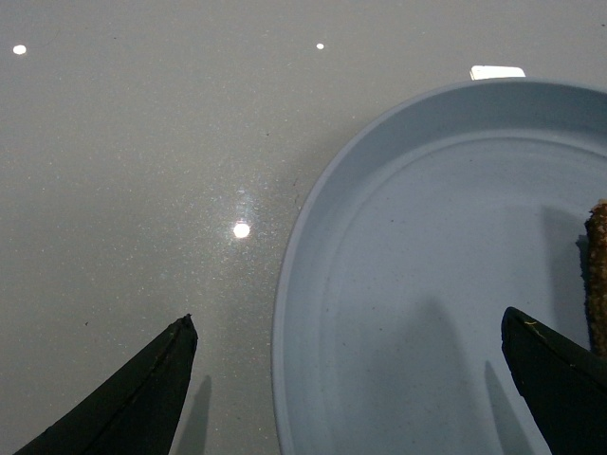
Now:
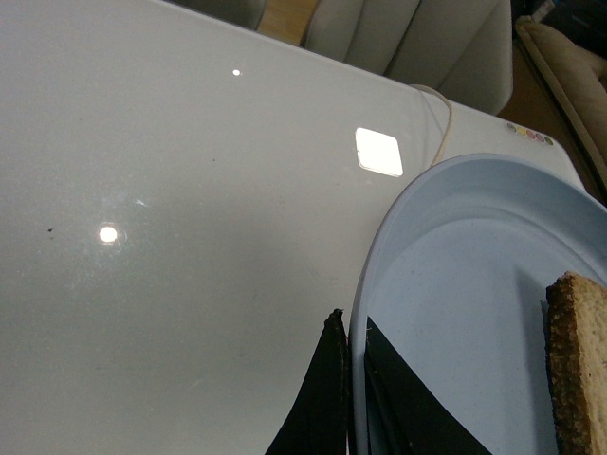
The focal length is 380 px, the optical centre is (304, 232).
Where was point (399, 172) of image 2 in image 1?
out of view
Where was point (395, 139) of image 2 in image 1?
out of view
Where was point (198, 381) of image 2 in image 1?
out of view
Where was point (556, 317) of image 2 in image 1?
moved
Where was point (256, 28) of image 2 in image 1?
out of view
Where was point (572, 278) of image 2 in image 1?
moved
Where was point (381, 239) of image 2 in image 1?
moved
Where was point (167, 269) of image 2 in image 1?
out of view
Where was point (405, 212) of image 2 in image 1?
moved
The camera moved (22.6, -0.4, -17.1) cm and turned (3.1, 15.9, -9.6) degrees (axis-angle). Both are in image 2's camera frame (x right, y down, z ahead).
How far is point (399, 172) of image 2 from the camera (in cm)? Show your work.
Match in image 1: out of view, so can't triangulate
Depth ≈ 55.5 cm
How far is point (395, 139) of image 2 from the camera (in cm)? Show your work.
Match in image 1: out of view, so can't triangulate
Depth ≈ 59.1 cm
